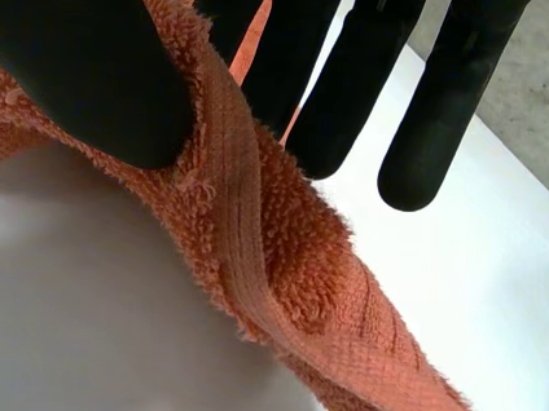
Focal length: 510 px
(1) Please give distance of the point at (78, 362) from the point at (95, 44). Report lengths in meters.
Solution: 0.099
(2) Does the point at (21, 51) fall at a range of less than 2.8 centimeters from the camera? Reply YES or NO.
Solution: NO
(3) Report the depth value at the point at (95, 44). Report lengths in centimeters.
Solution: 6.2
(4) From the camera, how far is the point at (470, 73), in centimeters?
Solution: 11.9
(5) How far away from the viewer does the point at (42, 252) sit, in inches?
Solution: 5.8
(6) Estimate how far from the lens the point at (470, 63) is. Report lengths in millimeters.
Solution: 118
